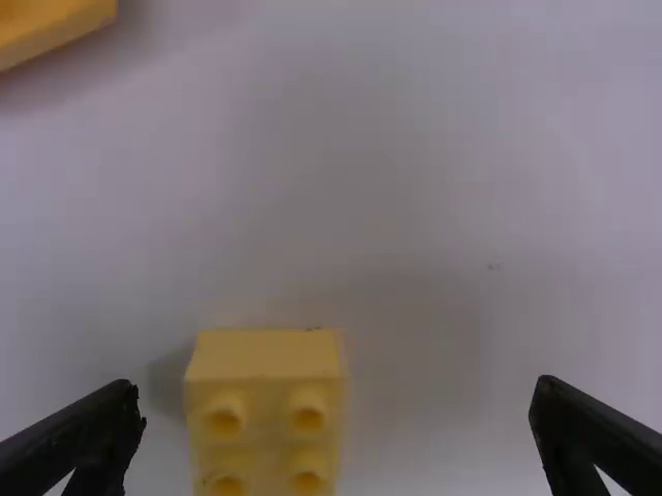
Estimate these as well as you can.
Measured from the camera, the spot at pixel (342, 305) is 10 centimeters away.
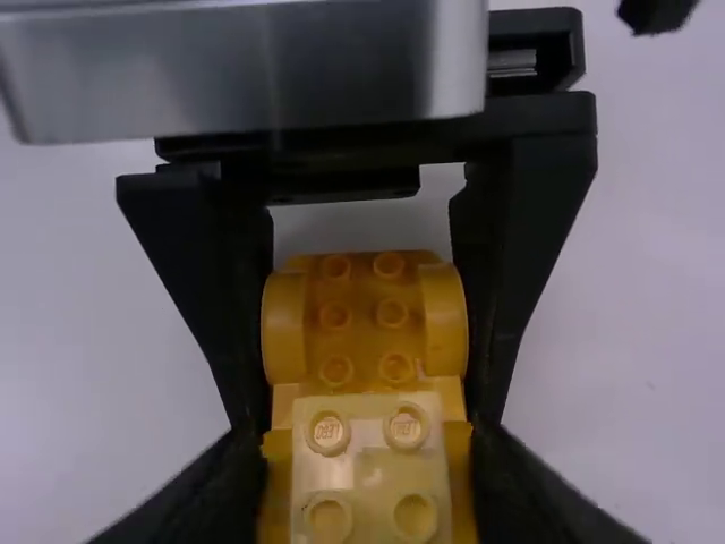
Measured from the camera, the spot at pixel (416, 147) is 10 centimeters away.
